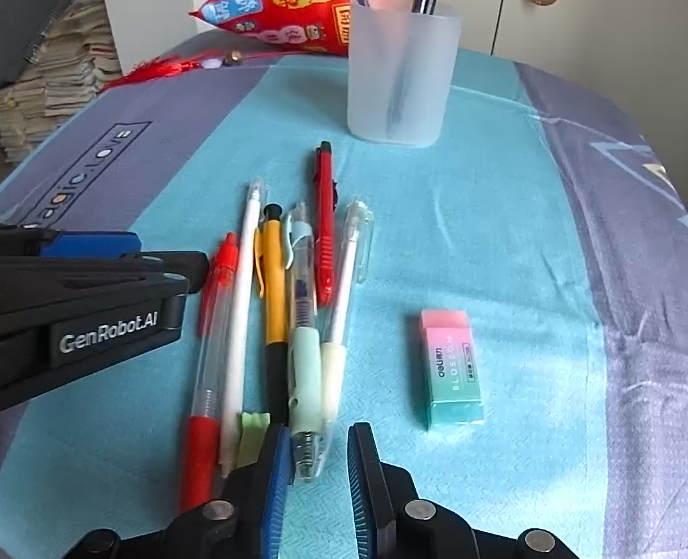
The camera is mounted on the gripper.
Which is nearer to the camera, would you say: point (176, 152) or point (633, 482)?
Point (633, 482)
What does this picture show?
It shows a robotic gripper reaching toward a group of pens on a cloth-covered table, with an eraser and a translucent cup nearby.
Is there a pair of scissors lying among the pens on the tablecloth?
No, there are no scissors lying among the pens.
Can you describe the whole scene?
A table covered with a blue and purple cloth holds a cluster of pens, a pink and green eraser, and a frosted cup with items inside. Black gripper jaws reach in from the bottom edge, and a black arm marked GenRobot.AI comes in from the left. Behind the cup is a shiny red package, and a stack of papers stands in the background on the left.
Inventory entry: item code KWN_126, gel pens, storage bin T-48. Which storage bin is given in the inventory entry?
The storage bin given is T-48.
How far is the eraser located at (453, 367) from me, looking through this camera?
Roughly 14.1 cm
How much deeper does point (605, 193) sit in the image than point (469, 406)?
Roughly 11.6 cm
